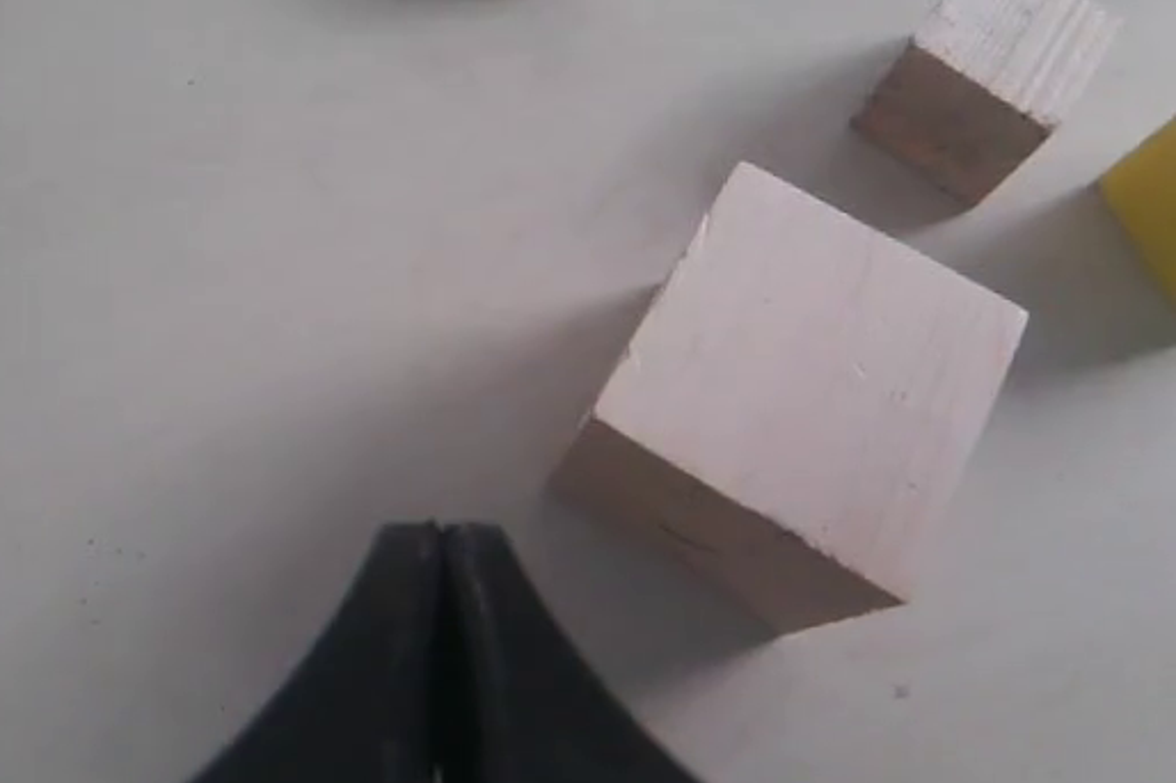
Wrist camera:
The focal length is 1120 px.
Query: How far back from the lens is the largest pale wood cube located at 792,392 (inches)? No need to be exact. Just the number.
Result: 10
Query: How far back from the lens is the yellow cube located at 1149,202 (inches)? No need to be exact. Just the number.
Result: 14
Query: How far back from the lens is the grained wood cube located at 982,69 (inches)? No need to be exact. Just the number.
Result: 13
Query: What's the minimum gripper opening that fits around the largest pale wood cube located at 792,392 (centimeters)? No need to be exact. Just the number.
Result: 8
